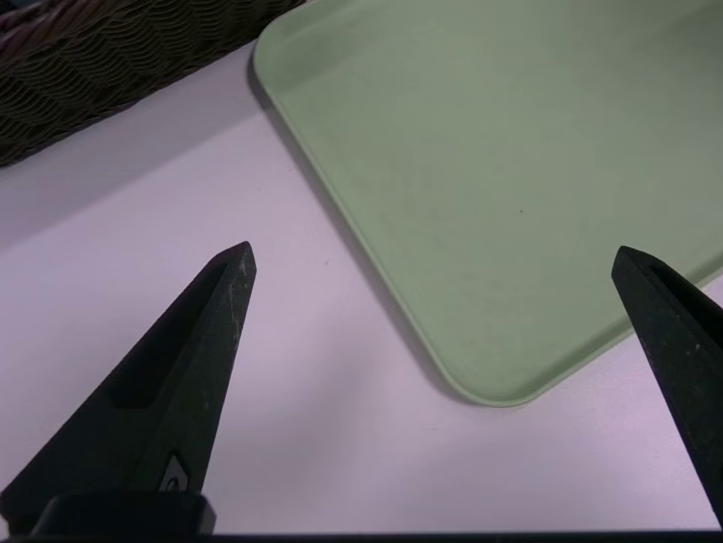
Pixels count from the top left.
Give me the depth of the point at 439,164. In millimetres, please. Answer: It's roughly 283 mm from the lens.
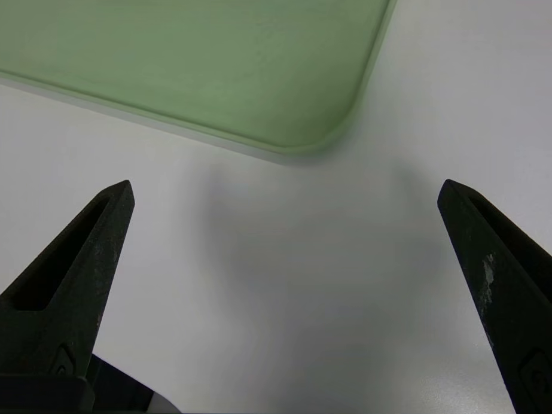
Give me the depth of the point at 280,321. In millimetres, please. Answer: It's roughly 194 mm from the lens.
